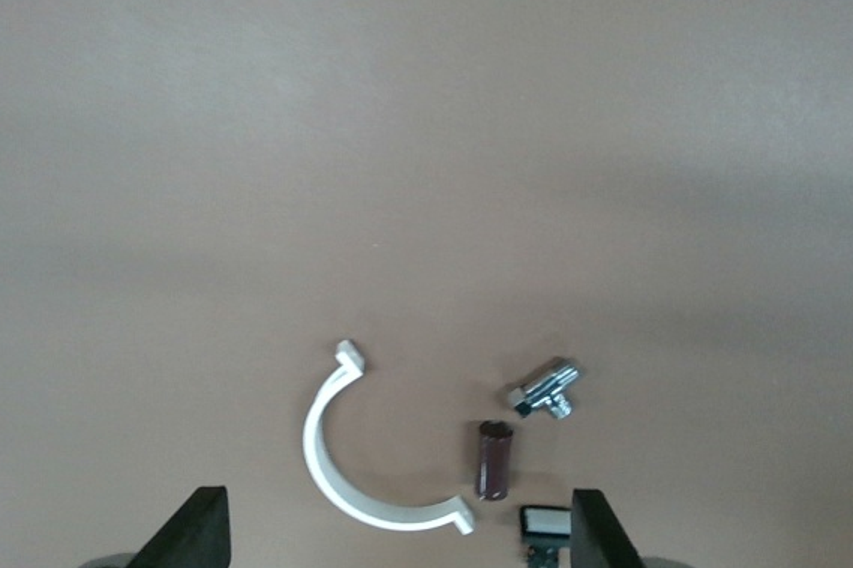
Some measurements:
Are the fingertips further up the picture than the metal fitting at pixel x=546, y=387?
no
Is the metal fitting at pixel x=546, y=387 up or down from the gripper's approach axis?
down
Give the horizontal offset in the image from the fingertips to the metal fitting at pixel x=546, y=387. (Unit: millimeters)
98 millimeters right
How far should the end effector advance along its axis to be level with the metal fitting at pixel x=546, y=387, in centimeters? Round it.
30 centimeters
